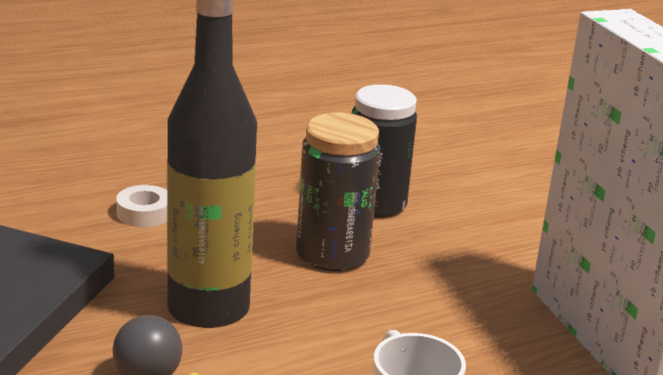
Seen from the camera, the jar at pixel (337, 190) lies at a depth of 1034 mm.
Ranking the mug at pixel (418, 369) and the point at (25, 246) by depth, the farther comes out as the point at (25, 246).
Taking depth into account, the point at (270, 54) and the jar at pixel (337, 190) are 603 mm apart.
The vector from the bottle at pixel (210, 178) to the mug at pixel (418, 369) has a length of 232 mm.
